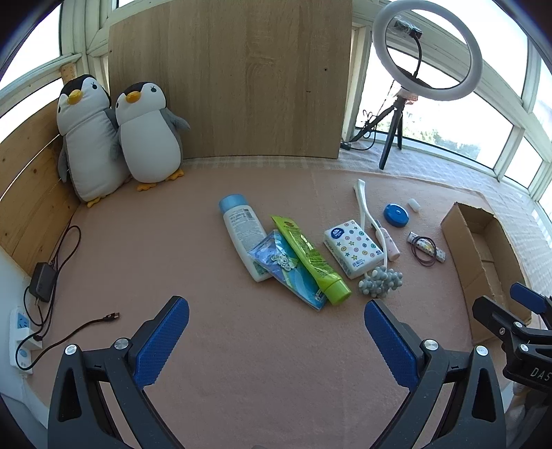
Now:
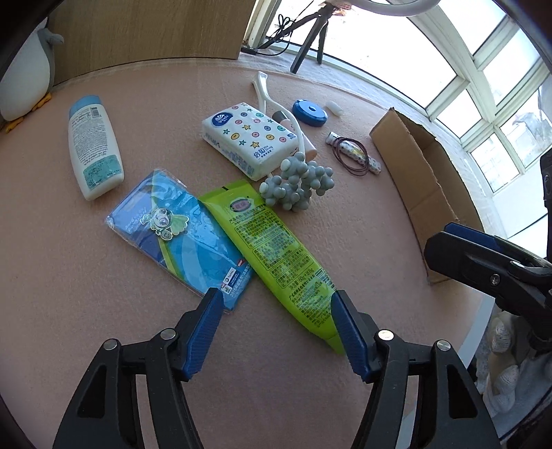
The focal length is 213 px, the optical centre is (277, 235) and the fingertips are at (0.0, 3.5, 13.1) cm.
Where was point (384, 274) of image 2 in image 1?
[437, 335]
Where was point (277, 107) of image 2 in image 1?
[372, 221]
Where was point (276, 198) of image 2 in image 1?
[369, 289]
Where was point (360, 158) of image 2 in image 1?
[430, 251]
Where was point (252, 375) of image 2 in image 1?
[346, 388]
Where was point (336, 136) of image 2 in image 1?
[414, 236]
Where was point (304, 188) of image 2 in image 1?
[384, 286]
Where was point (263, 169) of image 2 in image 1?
[357, 273]
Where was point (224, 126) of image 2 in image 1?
[338, 239]
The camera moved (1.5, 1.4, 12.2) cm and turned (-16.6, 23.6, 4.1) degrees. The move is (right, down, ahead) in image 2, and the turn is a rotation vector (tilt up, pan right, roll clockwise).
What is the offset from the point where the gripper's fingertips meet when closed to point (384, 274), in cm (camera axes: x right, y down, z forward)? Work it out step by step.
Match in image 1: (437, 335)
Lens distortion: too large to triangulate
Depth by eye ≈ 18.9 cm
Right of the camera ≈ 10.7 cm
Down from the camera ≈ 3.8 cm
Offset = (right, down, depth) - fingertips = (10.7, 3.8, 18.9) - (0.0, 3.5, 13.1) = (10.7, 0.3, 5.8) cm
Would the fingertips close on that exact spot? no
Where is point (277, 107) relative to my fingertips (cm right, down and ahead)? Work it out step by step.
Match in image 1: (372, 221)
Lens distortion: too large to triangulate
Depth by eye ≈ 21.7 cm
Right of the camera ≈ 0.1 cm
Down from the camera ≈ -15.0 cm
Offset = (right, down, depth) - fingertips = (0.1, -15.0, 21.7) - (0.0, 3.5, 13.1) = (0.1, -18.5, 8.6) cm
Would the fingertips close on that exact spot? no
